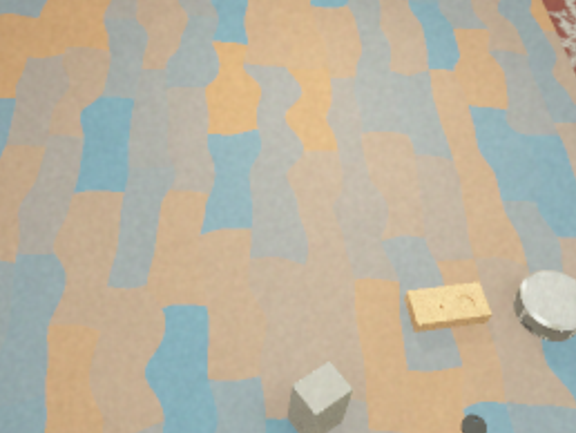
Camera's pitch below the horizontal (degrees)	51
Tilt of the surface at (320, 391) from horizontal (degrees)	1
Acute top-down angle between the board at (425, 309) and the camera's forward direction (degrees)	76
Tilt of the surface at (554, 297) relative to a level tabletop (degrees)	0
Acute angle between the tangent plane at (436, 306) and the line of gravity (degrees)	90
